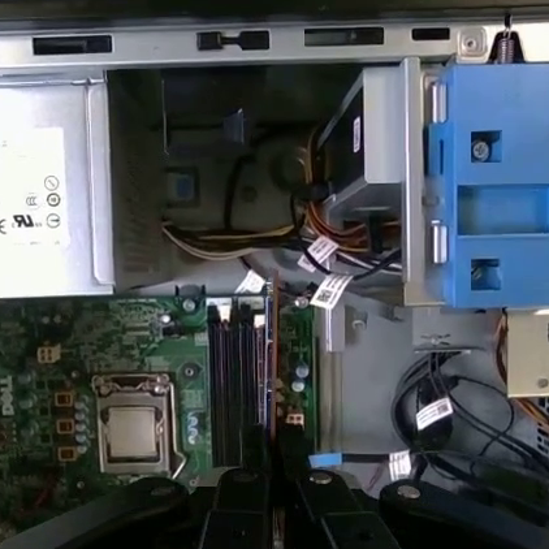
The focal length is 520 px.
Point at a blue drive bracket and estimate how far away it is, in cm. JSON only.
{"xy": [498, 147], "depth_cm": 17.5}
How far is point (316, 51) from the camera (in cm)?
17.4
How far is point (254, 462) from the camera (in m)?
0.14
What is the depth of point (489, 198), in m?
0.18
